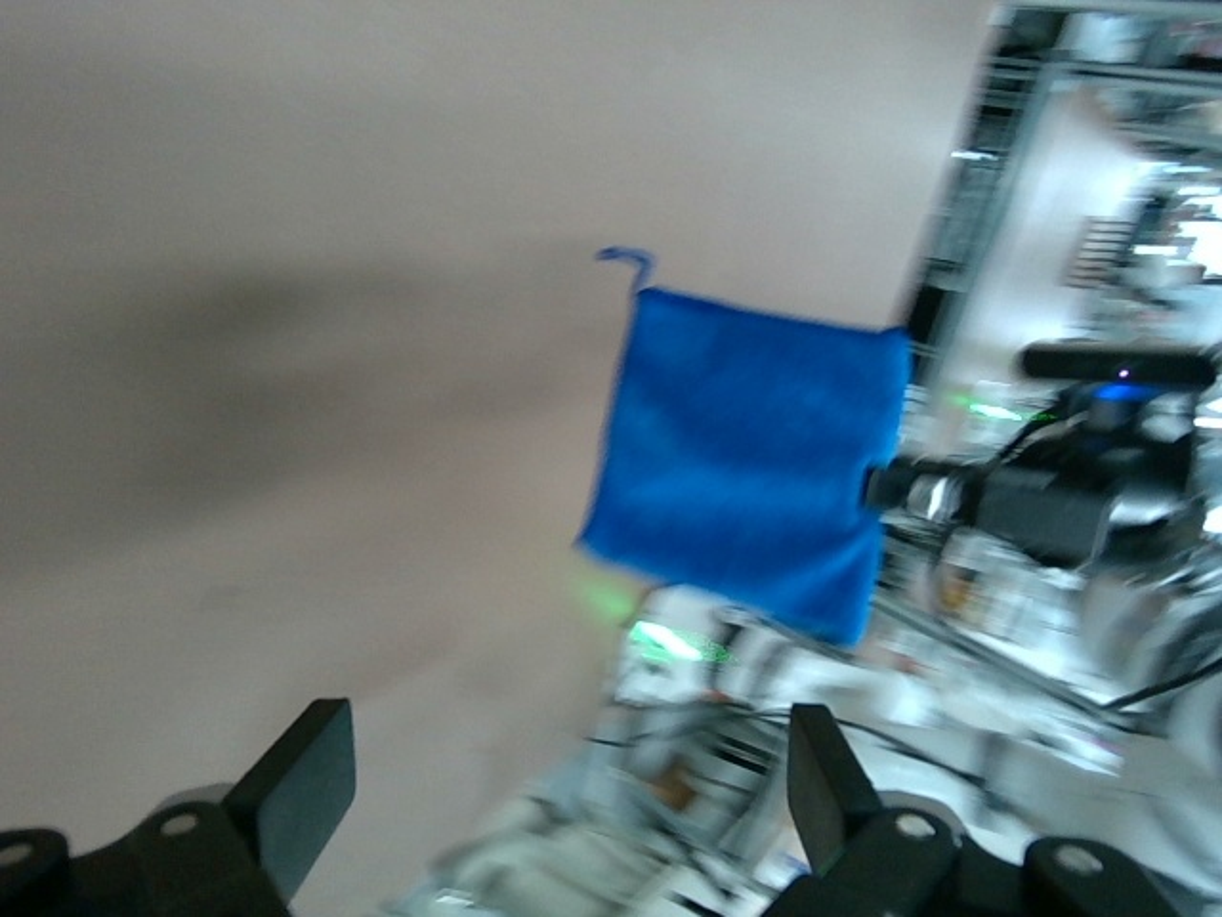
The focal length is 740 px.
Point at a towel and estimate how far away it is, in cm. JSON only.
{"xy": [749, 461], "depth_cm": 40.5}
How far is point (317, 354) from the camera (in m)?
0.521
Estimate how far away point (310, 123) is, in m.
0.455
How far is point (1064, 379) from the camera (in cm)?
39.7
